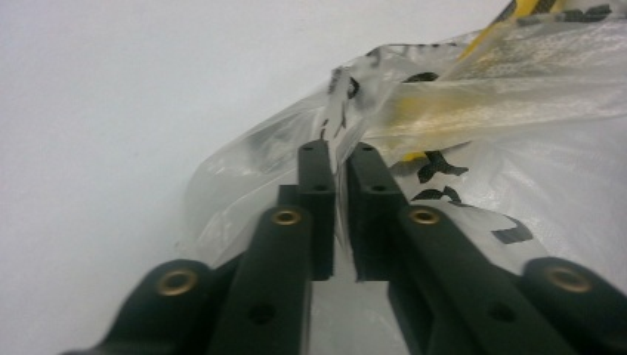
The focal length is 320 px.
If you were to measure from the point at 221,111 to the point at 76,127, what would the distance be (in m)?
0.069

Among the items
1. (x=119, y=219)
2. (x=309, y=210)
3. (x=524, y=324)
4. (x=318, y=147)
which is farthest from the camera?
(x=119, y=219)

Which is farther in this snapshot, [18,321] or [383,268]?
[18,321]

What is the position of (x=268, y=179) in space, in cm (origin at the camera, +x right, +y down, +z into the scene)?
(-1.9, 0.1, 14.2)

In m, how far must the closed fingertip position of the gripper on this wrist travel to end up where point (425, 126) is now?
0.059

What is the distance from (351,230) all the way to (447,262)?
1.39 inches

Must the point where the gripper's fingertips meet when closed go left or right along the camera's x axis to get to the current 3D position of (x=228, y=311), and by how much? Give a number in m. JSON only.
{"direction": "left", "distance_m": 0.024}

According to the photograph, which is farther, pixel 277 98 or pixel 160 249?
pixel 277 98

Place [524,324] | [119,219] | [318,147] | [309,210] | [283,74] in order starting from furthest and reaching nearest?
[283,74]
[119,219]
[318,147]
[309,210]
[524,324]

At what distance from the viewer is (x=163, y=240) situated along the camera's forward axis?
13.0 centimetres

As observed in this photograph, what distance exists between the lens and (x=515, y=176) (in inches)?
6.37

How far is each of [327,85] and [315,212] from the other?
0.381 ft

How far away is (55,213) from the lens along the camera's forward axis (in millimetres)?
132

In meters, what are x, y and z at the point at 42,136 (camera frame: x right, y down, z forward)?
(-0.128, -0.019, 0.150)

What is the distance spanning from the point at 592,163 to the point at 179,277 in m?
0.207

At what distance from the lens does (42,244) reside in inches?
4.94

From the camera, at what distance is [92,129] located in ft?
0.508

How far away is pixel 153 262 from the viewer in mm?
126

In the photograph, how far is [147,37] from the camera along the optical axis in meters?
0.192

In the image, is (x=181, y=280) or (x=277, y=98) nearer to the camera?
(x=181, y=280)

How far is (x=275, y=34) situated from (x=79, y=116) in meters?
0.119

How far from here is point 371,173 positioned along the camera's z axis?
9.0 cm

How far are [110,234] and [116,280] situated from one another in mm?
20

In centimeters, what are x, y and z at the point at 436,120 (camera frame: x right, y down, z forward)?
(5.7, -2.6, 14.6)

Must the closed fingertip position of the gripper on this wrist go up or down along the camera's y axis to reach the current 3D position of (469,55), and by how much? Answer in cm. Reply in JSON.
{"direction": "up", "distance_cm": 7.0}

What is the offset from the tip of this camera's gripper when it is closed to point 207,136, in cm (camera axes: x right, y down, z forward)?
(-6.2, -2.6, 4.5)

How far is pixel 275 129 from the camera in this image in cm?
15.9
